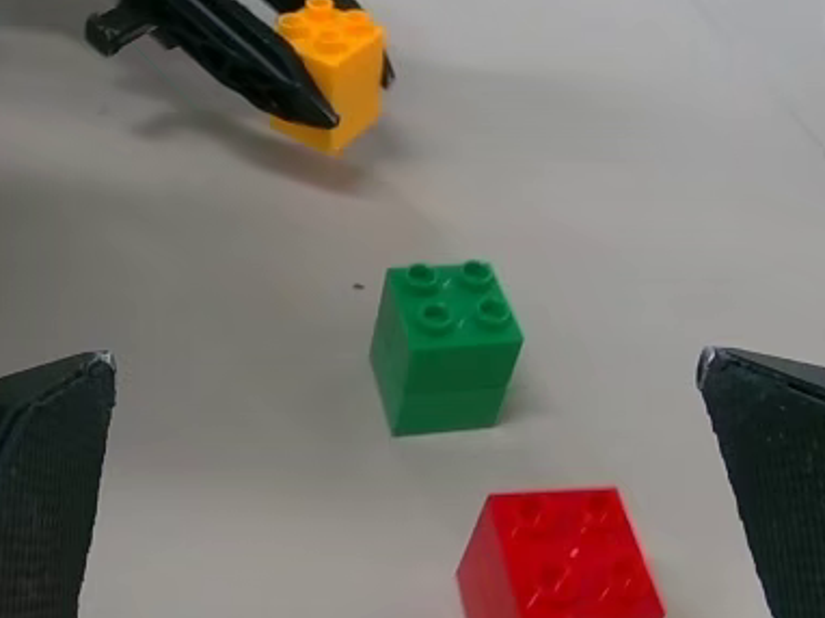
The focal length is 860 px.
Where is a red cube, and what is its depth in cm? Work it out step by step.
Pixel: (560, 588)
Endpoints: (460, 597), (654, 581)
Size in the image = sqrt((654 - 460)^2 + (597 - 581)^2) = 195 px
Actual size: about 4.3 cm
Depth = focal length * actual size / size in the image = 860 * 4.3 / 195 = 19.0 cm
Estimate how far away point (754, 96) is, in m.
0.386
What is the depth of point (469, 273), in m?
0.235
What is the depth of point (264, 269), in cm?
27.2
